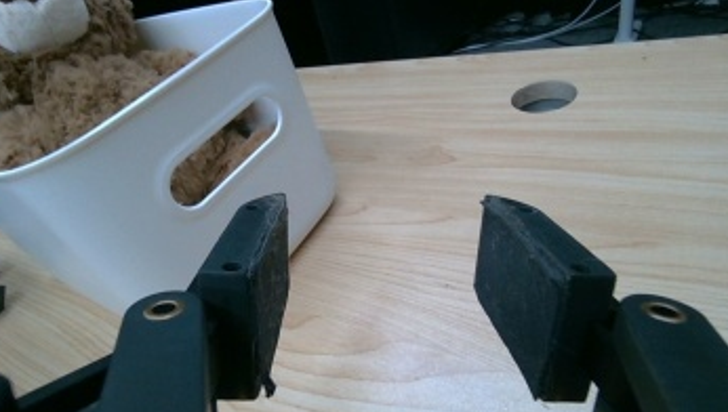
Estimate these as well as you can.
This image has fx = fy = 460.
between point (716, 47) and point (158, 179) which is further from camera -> point (716, 47)
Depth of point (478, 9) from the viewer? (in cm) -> approx. 205cm
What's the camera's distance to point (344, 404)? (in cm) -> approx. 22cm
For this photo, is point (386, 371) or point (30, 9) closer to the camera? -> point (386, 371)
